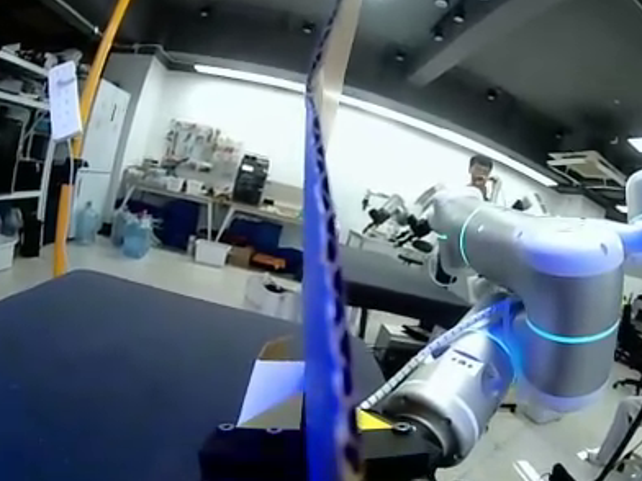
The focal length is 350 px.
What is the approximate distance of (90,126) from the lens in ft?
10.238

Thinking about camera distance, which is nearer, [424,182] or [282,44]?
[282,44]

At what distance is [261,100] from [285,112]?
15.74 inches

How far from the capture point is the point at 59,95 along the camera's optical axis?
28.25 inches

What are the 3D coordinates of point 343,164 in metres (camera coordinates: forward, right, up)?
(4.805, 0.311, 1.080)

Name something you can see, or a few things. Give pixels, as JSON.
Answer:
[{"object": "panel", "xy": [323, 295]}]

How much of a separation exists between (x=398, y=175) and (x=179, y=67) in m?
3.680

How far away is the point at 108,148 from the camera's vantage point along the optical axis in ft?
12.026

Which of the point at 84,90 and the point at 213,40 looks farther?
the point at 213,40

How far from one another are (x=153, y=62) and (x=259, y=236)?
2909mm

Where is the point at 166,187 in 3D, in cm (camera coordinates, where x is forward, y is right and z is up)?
(412.3, -198.6, 71.7)

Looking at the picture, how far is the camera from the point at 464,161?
5035 mm

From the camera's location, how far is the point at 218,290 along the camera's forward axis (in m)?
3.141

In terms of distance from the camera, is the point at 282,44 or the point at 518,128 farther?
the point at 518,128

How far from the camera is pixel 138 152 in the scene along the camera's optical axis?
14.010ft

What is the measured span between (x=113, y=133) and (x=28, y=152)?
129.0 cm

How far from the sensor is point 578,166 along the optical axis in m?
3.751

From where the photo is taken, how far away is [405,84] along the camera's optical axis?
171.00 inches
